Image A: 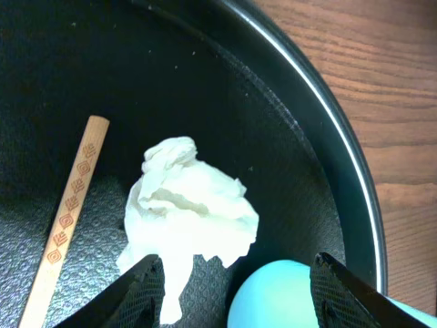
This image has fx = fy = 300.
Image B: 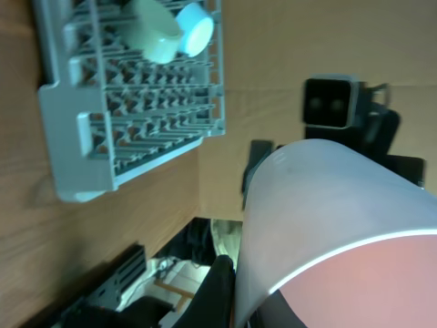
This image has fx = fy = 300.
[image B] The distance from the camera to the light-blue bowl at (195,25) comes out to six hundred twenty-five millimetres.
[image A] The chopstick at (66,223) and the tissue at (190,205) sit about fifty-one millimetres from each other.
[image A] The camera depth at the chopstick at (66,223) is one hundred twenty-two millimetres.
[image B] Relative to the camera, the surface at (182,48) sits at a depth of six hundred fifty-seven millimetres.
